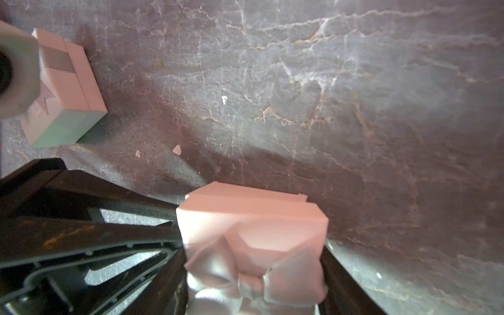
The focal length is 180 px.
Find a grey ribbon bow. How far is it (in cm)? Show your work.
Pixel: (287, 291)
Endpoints: (187, 275), (323, 275)
Size in pixels = 323 − 187 = 136 px
Actual size ≈ 5.9 cm
Depth = focal length × actual size ÷ size in pixels = 180 × 5.9 ÷ 136 = 7.8 cm
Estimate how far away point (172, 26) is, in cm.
14.3
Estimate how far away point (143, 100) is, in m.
0.162
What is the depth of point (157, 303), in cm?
6.5
